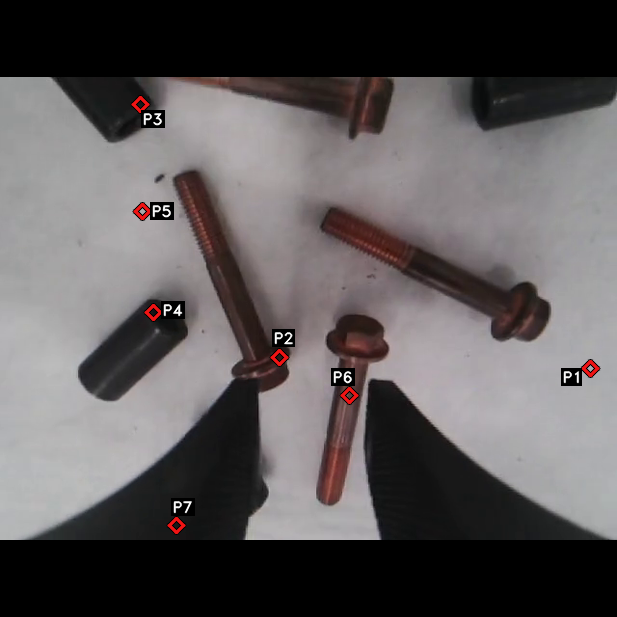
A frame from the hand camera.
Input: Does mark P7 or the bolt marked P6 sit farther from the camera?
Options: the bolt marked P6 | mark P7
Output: the bolt marked P6
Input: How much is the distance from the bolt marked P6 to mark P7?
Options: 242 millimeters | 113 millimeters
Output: 113 millimeters
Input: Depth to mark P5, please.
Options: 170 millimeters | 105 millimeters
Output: 170 millimeters
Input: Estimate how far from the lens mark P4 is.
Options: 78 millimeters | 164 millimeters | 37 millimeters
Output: 164 millimeters
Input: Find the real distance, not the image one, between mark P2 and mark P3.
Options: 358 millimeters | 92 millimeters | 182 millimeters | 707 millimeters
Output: 92 millimeters
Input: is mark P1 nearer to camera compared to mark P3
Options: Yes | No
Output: No
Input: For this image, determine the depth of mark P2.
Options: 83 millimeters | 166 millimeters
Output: 166 millimeters
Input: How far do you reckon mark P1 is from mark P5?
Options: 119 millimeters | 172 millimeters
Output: 172 millimeters
